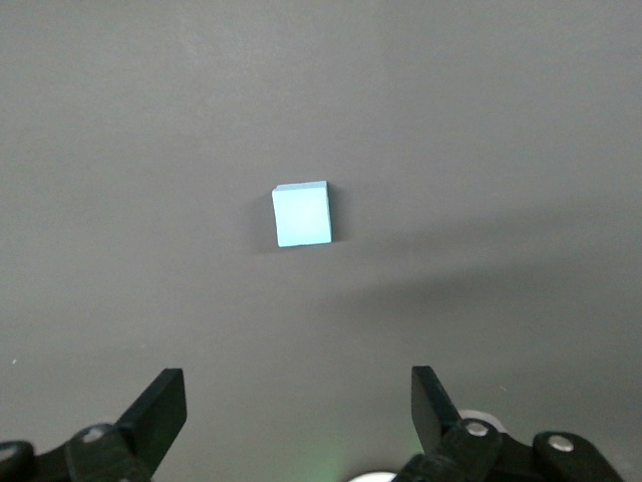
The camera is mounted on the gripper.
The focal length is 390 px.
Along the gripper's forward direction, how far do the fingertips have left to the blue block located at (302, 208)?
About 263 mm.
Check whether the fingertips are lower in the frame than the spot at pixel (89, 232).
Yes.
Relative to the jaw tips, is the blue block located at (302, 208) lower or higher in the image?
Higher.
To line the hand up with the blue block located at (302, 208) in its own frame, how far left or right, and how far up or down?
14 mm to the left, 79 mm up.
